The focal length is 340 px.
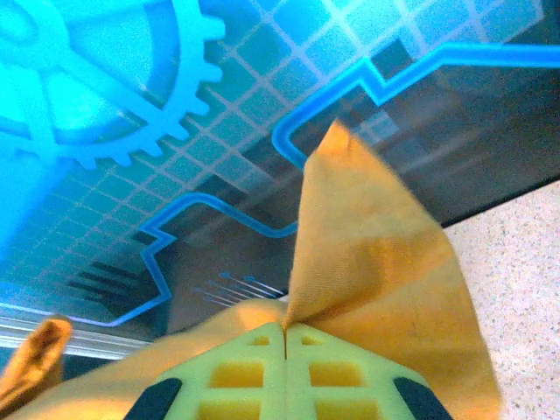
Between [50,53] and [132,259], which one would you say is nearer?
[50,53]

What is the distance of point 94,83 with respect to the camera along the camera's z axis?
10.75 inches

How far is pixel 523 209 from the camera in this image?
415 mm

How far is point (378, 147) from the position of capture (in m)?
0.349

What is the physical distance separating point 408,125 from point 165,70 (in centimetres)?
22.3

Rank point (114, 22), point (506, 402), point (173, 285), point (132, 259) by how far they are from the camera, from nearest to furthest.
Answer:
1. point (114, 22)
2. point (506, 402)
3. point (132, 259)
4. point (173, 285)

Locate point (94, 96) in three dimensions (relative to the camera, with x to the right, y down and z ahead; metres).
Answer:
(-0.156, -0.097, 0.282)

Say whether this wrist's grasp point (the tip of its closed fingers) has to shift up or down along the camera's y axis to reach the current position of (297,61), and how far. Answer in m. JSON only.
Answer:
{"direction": "up", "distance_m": 0.155}

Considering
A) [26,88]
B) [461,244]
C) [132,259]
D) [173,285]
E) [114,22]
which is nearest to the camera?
[114,22]

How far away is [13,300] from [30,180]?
354mm

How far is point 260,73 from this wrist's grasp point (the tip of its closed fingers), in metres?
0.236

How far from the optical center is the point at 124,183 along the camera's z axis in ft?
1.213

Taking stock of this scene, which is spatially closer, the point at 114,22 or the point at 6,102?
the point at 114,22

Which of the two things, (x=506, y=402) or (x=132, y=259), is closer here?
(x=506, y=402)

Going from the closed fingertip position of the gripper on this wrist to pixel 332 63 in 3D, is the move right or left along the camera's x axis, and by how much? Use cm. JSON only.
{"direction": "right", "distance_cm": 4.0}

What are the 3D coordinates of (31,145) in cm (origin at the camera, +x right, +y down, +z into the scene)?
(-23.5, -6.4, 31.9)

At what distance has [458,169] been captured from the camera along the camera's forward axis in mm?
383

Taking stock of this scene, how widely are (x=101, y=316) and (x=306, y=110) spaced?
598 millimetres

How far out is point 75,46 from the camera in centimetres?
24.8

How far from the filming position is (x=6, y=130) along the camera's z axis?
0.303 m

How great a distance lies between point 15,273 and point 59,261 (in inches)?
3.31

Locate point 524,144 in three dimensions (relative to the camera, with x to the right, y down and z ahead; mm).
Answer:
(256, -72, 357)

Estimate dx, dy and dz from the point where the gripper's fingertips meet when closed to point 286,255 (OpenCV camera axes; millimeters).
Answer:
(6, 27, 421)

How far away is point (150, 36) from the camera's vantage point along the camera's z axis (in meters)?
0.246

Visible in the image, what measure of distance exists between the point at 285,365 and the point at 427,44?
27.8cm

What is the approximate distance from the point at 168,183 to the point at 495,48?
32.7 centimetres

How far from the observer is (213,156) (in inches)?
13.62
